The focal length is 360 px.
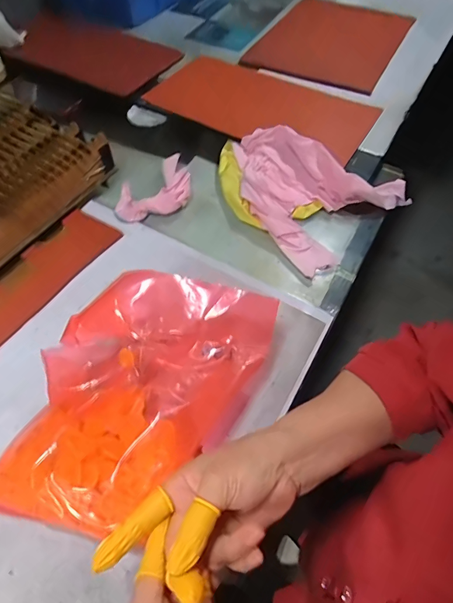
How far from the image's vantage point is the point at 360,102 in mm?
694

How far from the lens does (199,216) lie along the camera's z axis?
1.826 feet

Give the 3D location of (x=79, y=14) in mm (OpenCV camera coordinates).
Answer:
(-371, -727, 918)

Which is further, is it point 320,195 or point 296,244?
point 320,195

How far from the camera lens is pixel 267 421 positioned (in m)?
0.388

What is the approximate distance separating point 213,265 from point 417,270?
4.670 ft

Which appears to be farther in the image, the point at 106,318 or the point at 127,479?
the point at 106,318

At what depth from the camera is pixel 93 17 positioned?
2.989 feet

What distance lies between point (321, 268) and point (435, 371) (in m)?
0.231

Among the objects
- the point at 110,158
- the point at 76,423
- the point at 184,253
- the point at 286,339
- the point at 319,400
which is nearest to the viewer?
the point at 319,400

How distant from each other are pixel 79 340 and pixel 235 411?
6.95 inches

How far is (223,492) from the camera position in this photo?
235mm

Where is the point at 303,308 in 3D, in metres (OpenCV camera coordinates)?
(0.099, 0.009, 0.467)

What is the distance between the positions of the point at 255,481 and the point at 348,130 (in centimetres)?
75.8

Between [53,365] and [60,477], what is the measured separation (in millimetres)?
96

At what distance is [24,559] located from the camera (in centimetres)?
31.8

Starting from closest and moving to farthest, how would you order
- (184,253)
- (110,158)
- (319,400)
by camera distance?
(319,400), (184,253), (110,158)

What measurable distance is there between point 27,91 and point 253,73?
528mm

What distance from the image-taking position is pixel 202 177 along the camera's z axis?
0.617 metres

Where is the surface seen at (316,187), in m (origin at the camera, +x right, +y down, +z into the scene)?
(0.143, -0.181, 0.577)

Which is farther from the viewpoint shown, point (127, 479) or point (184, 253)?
point (184, 253)

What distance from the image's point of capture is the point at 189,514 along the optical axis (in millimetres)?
229

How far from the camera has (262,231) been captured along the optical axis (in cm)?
54.2
